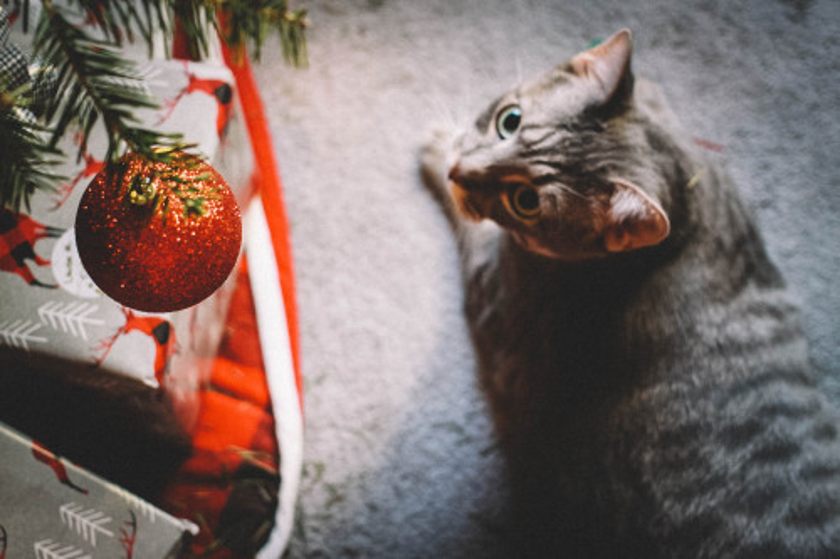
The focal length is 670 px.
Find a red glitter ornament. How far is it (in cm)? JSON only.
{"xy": [158, 232], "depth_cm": 30.4}
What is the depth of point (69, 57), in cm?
27.1
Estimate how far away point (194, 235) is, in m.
0.308
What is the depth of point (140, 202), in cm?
29.7
